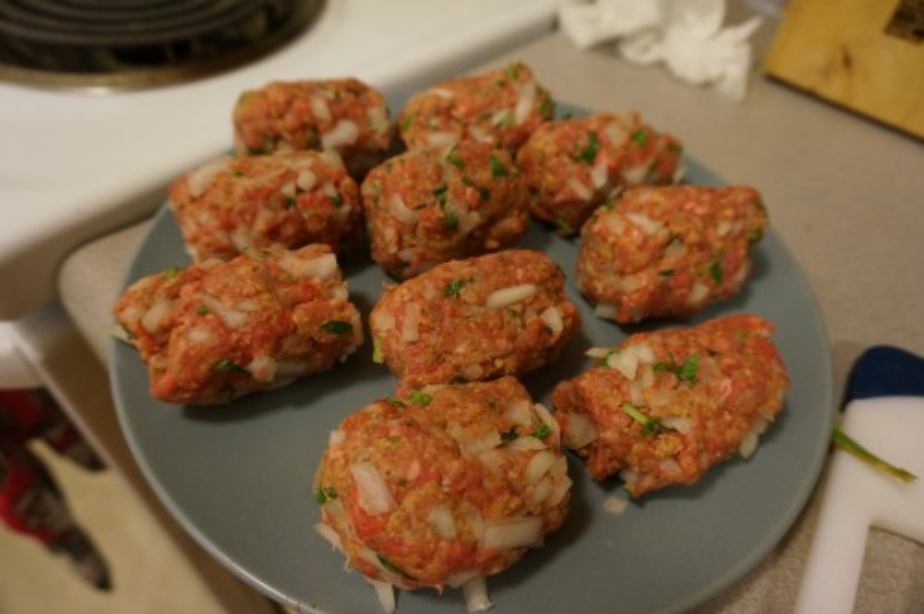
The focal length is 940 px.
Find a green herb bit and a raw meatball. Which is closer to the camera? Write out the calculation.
Green herb bit: at (869, 455), depth ≈ 30.3 cm
Raw meatball: at (442, 485), depth ≈ 25.9 cm
Comparison: 25.9 < 30.3
Closer to the camera: raw meatball
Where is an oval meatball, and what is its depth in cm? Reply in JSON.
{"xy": [239, 324], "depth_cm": 29.9}
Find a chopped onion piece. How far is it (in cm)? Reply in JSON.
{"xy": [514, 533], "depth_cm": 26.6}
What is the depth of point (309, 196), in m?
0.337
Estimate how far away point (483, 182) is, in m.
0.341
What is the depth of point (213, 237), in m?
0.328
